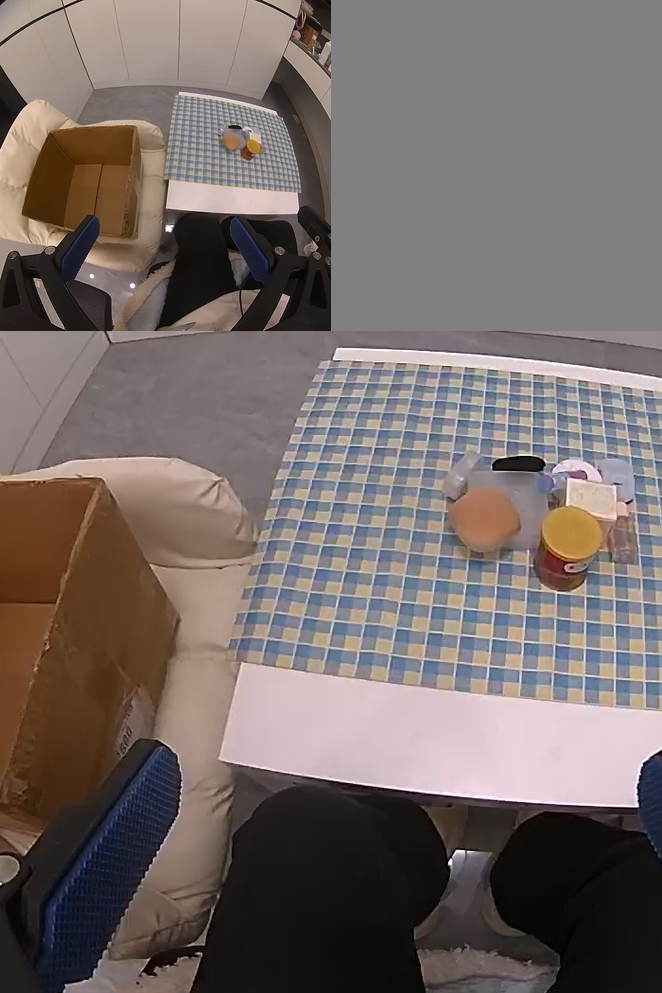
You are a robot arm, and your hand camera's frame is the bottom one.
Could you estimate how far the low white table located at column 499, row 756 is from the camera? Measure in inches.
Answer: Approximately 18.7 inches
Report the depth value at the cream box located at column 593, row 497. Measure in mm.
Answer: Approximately 535 millimetres
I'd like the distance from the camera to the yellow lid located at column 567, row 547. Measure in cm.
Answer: Approximately 49.7 centimetres
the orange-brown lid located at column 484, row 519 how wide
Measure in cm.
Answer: Approximately 6.1 centimetres
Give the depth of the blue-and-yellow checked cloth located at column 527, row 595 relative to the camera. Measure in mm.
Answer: Approximately 545 millimetres
